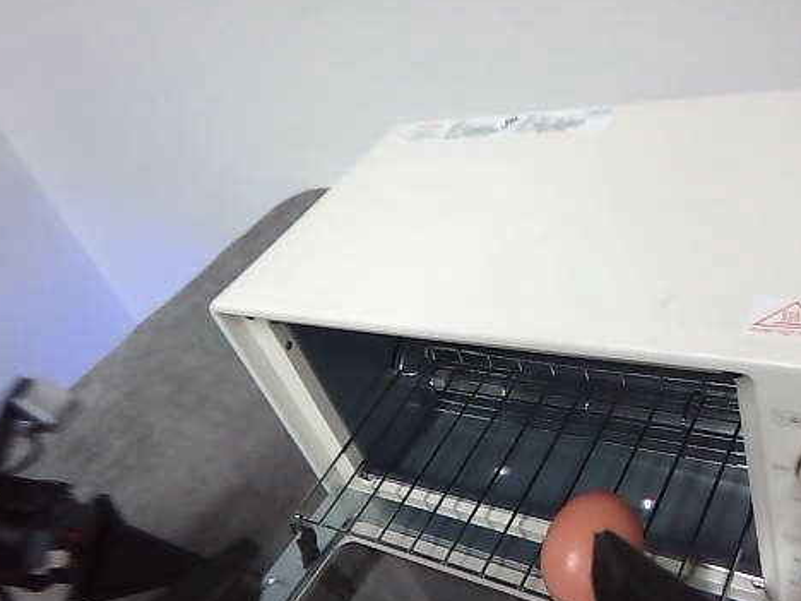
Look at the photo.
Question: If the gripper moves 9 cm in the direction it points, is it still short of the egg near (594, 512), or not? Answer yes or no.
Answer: Yes

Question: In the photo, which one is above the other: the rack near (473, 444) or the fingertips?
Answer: The rack near (473, 444)

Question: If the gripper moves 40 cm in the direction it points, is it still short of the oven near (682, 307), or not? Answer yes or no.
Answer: No

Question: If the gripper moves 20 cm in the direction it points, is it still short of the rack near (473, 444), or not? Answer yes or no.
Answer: Yes

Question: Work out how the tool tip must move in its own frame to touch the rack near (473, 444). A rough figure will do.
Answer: Right by 0.03 m, down by 0.17 m and forward by 0.38 m

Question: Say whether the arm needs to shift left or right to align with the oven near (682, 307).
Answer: Right

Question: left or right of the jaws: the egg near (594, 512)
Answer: Right

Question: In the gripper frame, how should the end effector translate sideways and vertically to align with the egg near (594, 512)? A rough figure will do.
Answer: Right by 0.08 m and down by 0.12 m

